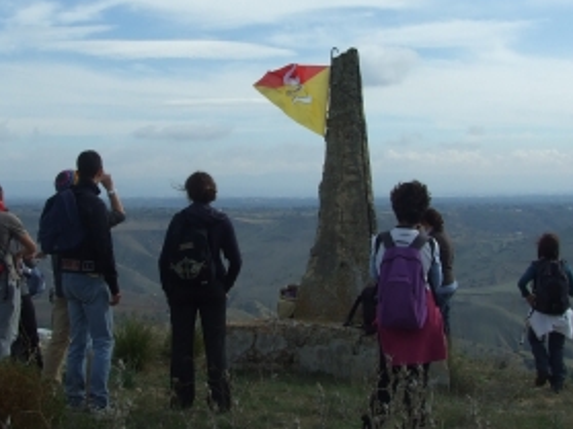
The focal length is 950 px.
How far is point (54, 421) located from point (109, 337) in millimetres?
1153

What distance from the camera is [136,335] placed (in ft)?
33.2

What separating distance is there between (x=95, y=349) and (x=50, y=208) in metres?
1.16

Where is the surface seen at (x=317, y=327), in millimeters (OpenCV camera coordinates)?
(324, 1202, 10116)

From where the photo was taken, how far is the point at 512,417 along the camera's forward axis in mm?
8050

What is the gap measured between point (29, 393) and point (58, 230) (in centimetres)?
150

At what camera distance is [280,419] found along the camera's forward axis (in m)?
7.40

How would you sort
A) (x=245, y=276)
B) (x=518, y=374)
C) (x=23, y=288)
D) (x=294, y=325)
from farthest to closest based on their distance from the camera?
(x=245, y=276) → (x=518, y=374) → (x=294, y=325) → (x=23, y=288)

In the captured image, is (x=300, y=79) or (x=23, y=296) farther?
(x=300, y=79)

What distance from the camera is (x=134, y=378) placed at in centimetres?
920

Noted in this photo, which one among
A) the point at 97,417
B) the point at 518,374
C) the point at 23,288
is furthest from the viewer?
the point at 518,374

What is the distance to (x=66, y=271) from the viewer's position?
7233 mm

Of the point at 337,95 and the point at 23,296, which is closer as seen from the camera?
the point at 23,296

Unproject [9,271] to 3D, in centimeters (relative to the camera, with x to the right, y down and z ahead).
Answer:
(-234, 48, 792)

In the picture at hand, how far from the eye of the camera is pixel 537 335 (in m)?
10.8

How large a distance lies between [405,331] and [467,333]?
108 feet

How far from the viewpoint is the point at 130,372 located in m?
9.19

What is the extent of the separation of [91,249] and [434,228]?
3835 millimetres

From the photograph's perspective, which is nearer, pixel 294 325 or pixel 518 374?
pixel 294 325

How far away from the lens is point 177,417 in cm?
697

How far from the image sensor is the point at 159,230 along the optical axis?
40.3 meters

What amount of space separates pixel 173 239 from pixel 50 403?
166cm

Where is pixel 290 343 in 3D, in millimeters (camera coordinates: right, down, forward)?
(40, 1384, 10164)
